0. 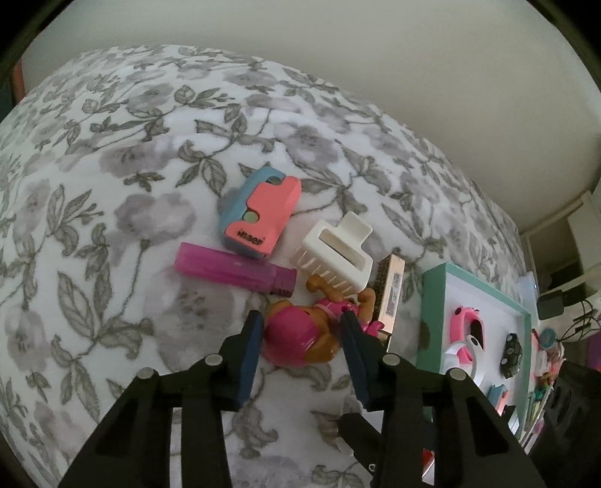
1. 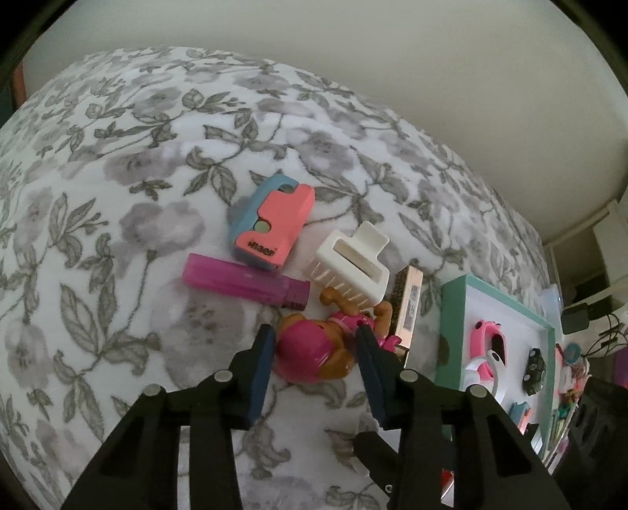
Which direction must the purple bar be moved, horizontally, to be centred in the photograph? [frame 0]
right
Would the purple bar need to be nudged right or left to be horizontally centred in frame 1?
right
